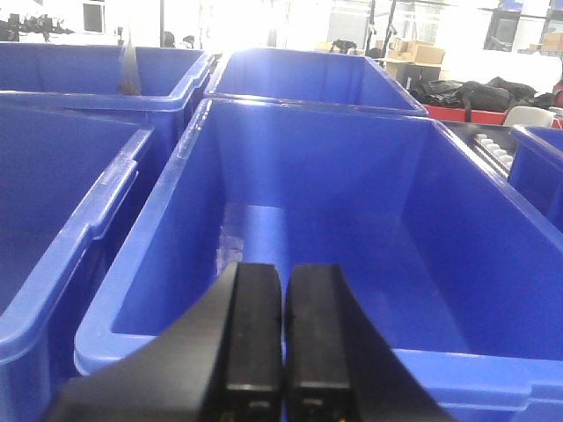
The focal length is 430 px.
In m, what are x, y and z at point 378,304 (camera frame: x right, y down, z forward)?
(0.127, 0.133, 0.509)

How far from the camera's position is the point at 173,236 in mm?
376

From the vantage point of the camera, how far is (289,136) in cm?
63.5

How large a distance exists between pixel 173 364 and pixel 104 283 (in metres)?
0.209

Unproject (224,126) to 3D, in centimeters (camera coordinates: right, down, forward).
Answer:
(-6.5, -9.5, 62.6)

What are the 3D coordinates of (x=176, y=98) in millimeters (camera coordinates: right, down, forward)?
(-114, -114, 528)

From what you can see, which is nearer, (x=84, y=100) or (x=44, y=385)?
(x=44, y=385)

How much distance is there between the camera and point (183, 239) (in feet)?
1.387

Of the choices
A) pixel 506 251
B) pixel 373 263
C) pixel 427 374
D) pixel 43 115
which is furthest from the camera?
pixel 373 263

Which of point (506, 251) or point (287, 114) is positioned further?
point (287, 114)

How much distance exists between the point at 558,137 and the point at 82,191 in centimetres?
68.7

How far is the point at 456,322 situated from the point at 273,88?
72.3cm

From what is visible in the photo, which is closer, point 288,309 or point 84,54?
point 288,309

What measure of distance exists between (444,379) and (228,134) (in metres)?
0.470

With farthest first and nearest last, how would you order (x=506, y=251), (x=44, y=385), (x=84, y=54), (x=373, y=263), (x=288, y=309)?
(x=84, y=54)
(x=373, y=263)
(x=506, y=251)
(x=44, y=385)
(x=288, y=309)

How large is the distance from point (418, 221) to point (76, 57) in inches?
26.03

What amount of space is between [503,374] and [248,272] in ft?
0.617

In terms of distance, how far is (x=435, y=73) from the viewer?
2.683 metres

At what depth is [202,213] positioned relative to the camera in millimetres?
530

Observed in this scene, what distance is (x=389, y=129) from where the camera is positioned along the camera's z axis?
63.0cm

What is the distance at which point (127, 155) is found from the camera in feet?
1.432

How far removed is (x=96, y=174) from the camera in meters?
0.536

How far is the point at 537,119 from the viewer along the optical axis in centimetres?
208.2
